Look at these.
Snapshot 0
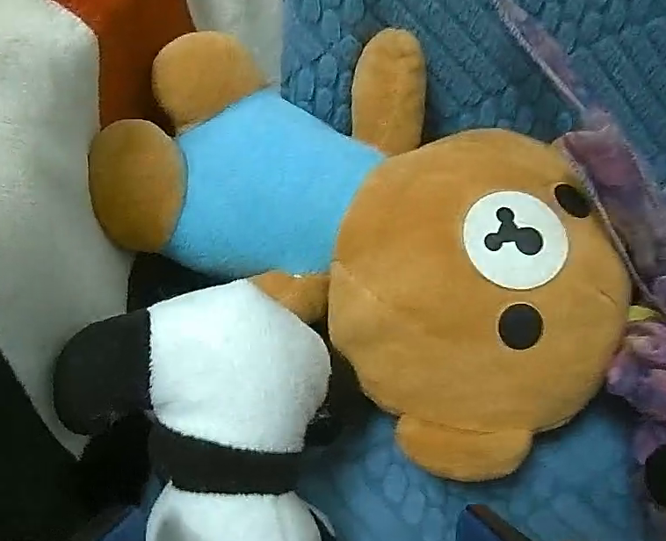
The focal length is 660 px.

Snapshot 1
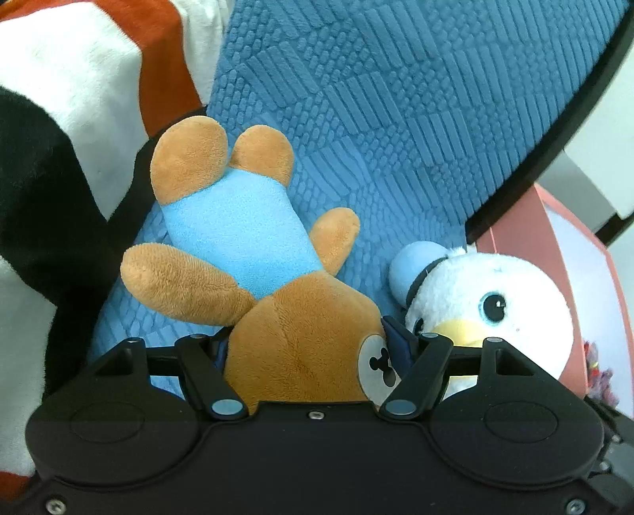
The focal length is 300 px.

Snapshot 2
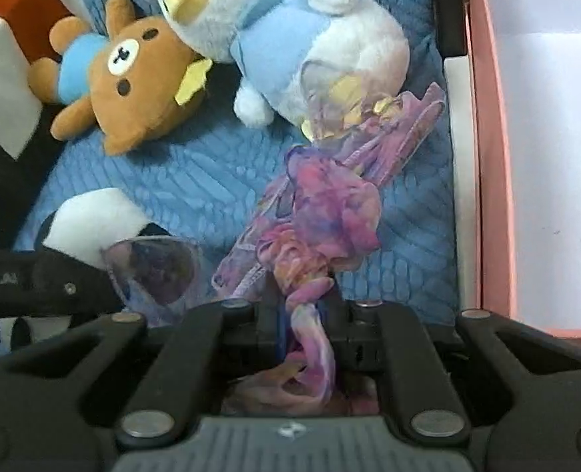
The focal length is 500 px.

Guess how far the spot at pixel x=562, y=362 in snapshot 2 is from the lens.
2.9 inches
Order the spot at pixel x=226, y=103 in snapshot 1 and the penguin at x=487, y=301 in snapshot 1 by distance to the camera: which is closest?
The penguin at x=487, y=301 in snapshot 1
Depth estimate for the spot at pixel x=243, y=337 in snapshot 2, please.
3.8 inches
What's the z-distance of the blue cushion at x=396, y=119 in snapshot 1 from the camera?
11.3 inches
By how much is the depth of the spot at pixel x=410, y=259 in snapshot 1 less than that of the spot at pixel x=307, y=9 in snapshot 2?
1.9 inches
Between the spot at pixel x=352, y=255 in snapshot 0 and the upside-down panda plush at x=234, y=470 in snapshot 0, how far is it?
3.4 inches
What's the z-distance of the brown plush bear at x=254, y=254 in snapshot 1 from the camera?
5.5 inches
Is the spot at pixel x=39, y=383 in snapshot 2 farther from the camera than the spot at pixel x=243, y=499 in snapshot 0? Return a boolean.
False
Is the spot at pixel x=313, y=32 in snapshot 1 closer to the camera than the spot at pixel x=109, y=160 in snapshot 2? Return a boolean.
True
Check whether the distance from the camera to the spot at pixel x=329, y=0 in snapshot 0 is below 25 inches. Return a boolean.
True
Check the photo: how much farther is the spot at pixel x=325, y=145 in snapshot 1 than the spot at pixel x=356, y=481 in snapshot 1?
10.5 inches
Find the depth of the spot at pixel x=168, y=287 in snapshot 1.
3.9 inches
